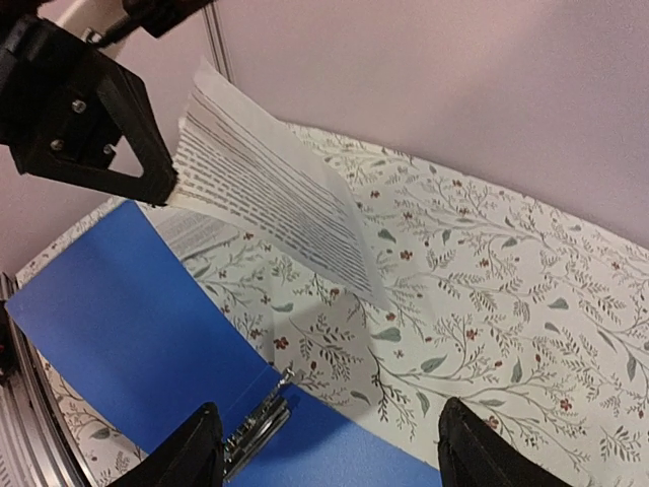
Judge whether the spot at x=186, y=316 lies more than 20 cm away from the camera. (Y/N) Y.
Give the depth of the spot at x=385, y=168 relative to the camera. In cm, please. ~61.0 cm.
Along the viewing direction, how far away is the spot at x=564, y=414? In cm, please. ~27.0 cm.
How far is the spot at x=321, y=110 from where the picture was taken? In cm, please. ~71.8 cm.
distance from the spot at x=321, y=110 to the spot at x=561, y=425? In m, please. ~0.703 m.
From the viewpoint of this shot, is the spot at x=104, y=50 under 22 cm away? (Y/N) Y.
